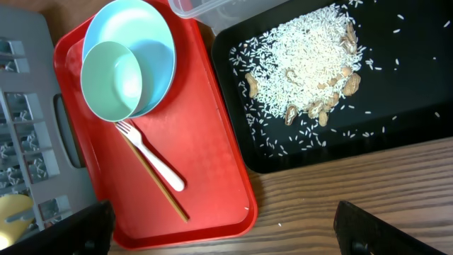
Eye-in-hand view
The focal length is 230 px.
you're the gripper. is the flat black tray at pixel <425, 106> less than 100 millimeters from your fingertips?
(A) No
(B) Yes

A

